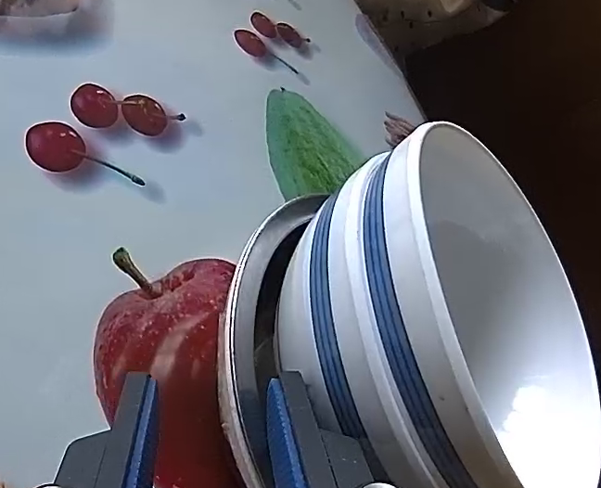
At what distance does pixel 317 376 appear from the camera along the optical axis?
4.69 inches

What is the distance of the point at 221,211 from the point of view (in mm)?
204

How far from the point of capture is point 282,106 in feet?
0.88

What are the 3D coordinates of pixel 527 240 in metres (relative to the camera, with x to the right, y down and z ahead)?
(0.078, -0.001, 0.185)

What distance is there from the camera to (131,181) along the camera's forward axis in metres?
0.18

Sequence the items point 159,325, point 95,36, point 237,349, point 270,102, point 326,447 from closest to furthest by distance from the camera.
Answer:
point 326,447
point 237,349
point 159,325
point 95,36
point 270,102

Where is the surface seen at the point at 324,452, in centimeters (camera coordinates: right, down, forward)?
(0.5, 3.5, 9.2)

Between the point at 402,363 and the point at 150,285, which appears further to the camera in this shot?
the point at 150,285

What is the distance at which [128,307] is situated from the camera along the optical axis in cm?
15.8

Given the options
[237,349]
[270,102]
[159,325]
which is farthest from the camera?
[270,102]

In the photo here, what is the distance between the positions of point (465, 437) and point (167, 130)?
0.15 m

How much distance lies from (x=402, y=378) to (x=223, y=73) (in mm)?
177

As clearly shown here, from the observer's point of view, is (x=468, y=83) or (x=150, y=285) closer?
(x=150, y=285)

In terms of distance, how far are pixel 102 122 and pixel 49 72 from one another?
0.03 m

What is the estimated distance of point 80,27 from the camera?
0.623ft

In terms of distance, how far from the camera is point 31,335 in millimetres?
132

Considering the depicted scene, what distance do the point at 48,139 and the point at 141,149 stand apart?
0.116 feet

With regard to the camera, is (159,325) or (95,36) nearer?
(159,325)

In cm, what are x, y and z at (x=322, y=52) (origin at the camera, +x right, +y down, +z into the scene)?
(1.5, -11.3, 32.5)

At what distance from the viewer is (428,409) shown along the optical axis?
106 millimetres

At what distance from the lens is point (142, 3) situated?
8.83 inches

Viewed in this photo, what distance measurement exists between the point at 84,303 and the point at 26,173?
0.138 feet

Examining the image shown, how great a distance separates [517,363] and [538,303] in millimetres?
21
